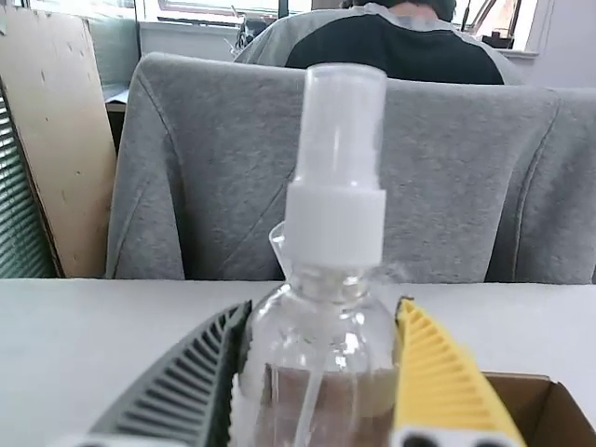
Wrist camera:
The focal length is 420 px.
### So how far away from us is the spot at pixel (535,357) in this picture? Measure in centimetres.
32.6

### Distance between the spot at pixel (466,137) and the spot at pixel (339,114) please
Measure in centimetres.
31.2

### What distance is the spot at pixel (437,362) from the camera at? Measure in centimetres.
9.4

